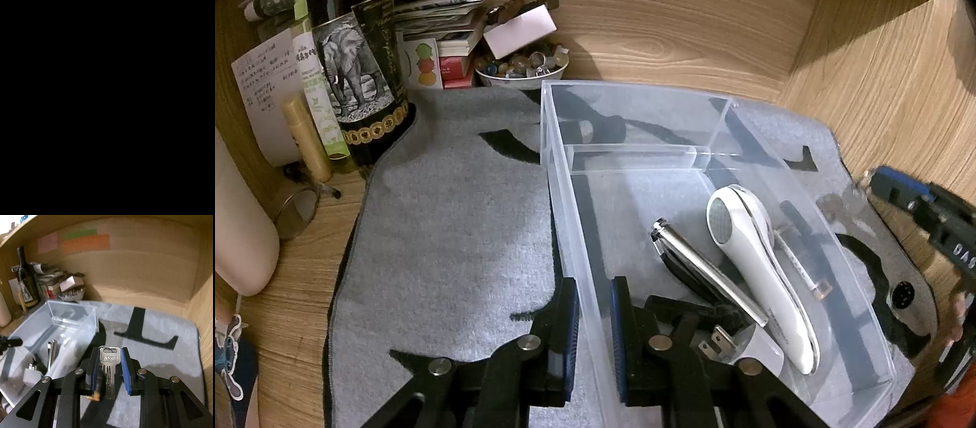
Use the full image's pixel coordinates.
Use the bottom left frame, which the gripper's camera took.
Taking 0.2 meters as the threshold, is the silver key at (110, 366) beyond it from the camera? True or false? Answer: False
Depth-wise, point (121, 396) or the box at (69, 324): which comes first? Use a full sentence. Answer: Comparing how far point (121, 396) and the box at (69, 324) are from the camera, the nearer is point (121, 396).
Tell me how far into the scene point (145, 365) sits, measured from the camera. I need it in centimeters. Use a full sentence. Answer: In camera coordinates, point (145, 365) has a depth of 20.4 centimeters.
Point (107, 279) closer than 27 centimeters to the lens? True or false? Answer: False
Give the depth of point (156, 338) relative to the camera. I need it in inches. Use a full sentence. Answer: Along the camera's viewing axis, point (156, 338) is 10.3 inches out.
